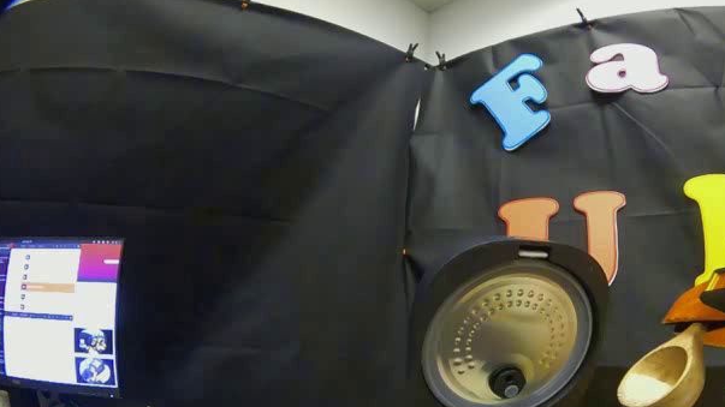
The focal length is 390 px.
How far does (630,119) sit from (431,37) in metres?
1.517

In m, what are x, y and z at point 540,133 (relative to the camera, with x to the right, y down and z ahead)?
(0.449, -0.231, 0.925)

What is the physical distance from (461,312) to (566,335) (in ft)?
0.429

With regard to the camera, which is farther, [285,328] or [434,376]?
[285,328]

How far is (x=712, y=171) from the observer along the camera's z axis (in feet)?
1.802

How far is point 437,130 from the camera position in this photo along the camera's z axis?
3.856 ft

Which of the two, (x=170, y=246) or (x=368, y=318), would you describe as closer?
(x=170, y=246)

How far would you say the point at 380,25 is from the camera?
1.847 metres

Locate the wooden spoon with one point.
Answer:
[666, 381]

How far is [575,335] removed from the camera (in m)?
0.334

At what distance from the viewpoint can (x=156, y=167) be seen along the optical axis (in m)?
0.812

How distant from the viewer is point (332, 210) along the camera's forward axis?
102.3 cm

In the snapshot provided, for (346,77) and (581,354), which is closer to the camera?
(581,354)

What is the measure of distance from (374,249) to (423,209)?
18.6 cm

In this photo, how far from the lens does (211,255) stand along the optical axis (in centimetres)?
87.4

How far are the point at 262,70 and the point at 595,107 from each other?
0.871 meters

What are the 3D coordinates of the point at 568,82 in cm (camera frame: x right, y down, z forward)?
(52.2, -41.8, 90.7)

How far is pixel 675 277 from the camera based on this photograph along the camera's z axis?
55.0 centimetres
